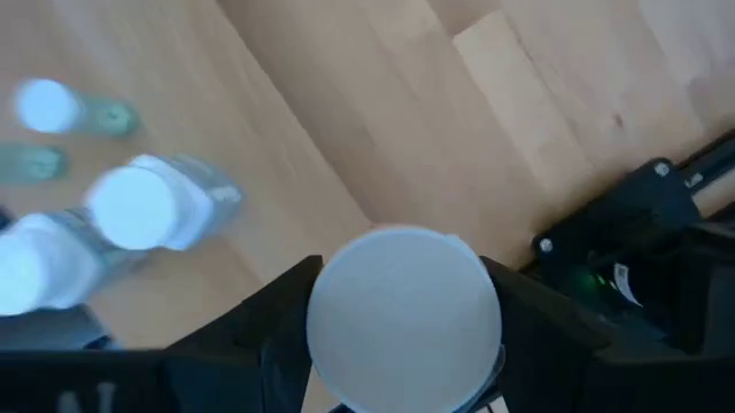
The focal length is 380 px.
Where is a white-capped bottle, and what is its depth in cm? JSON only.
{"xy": [60, 259], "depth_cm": 18.1}
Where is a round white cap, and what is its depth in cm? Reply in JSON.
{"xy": [133, 207], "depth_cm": 17.0}
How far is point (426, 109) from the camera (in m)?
0.297
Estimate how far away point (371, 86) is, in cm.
29.3
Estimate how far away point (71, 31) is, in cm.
23.8
